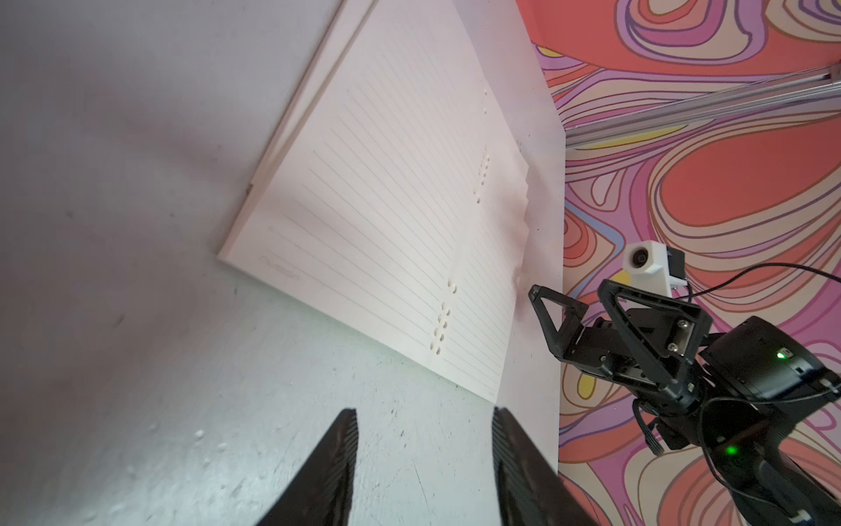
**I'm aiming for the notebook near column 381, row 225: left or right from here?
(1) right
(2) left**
(2) left

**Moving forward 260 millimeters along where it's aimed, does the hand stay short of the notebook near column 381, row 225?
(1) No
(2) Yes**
(1) No

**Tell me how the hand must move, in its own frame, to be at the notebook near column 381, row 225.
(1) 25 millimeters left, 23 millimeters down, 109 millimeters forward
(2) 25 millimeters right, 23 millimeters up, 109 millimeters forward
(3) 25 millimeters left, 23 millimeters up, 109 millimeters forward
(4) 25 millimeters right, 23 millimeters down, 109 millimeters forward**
(3) 25 millimeters left, 23 millimeters up, 109 millimeters forward

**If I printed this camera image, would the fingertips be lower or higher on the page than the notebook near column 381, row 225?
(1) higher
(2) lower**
(2) lower

